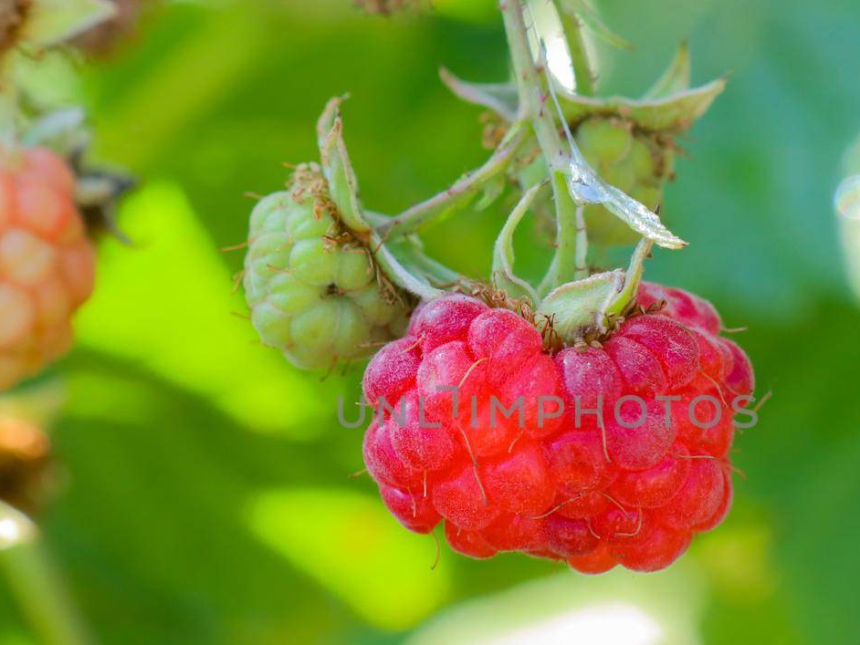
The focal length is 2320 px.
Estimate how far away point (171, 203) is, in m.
0.190
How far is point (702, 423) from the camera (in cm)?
12.8
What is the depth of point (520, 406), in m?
0.124
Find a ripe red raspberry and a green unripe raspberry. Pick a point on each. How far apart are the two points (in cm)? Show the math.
Ripe red raspberry: at (558, 431), depth ≈ 12.5 cm
Green unripe raspberry: at (315, 280), depth ≈ 12.9 cm
Gap in the image plane ≈ 1.6 cm
Depth gap = 12.9 − 12.5 = 0.4 cm
Straight-line distance = √(gap in the image plane² + depth gap²) = √(1.6² + 0.4²) = 1.6 cm
